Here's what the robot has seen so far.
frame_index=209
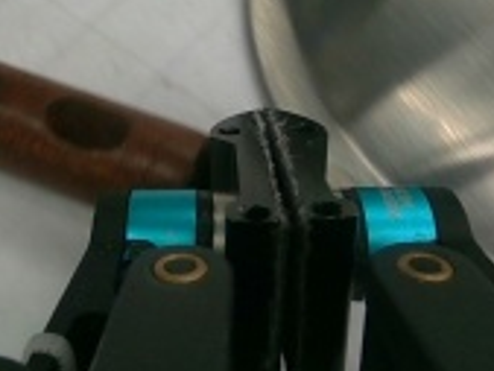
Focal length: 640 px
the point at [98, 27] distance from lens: 127 millimeters.
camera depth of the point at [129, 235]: 77 millimeters.
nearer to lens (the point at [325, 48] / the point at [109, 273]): The point at [109, 273].
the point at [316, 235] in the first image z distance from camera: 74 millimeters.
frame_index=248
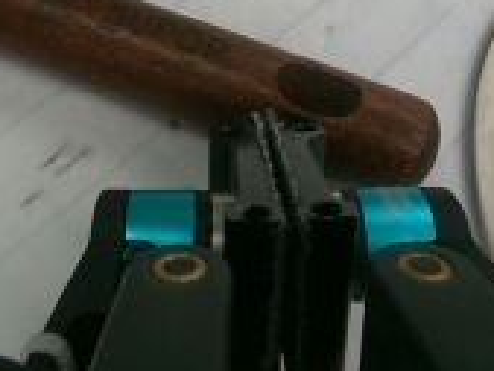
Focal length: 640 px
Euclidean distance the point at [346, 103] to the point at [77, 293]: 49 millimeters.
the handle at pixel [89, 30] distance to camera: 109 millimeters.
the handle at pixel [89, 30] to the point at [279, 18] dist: 41 millimeters.
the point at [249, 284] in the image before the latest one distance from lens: 75 millimeters.
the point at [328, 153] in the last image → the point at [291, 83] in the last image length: 12 millimeters.
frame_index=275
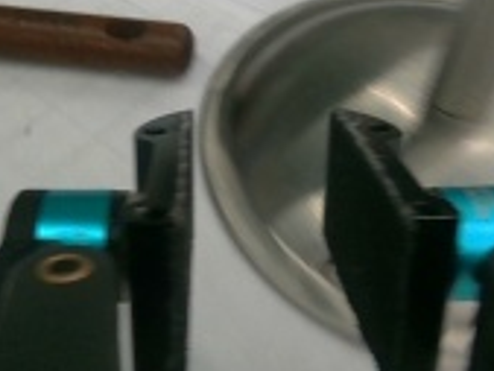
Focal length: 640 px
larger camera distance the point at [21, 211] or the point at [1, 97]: The point at [1, 97].
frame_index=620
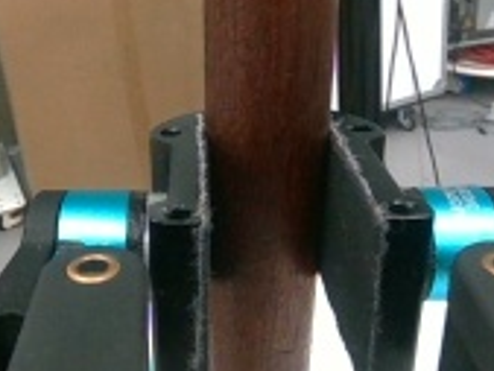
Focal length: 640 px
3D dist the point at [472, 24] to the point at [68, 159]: 2104 millimeters.
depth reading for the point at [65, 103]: 1977 millimeters.
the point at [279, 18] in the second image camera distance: 130 millimeters.
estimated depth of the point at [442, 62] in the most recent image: 2717 millimeters.
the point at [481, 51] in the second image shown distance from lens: 132 millimeters.
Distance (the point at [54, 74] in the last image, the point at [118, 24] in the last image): 254 millimeters.
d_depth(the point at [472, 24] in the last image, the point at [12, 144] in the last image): 640 millimeters.
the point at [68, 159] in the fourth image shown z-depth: 2057 millimeters.
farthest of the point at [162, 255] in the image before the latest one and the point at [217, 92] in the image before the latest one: The point at [217, 92] in the image before the latest one.
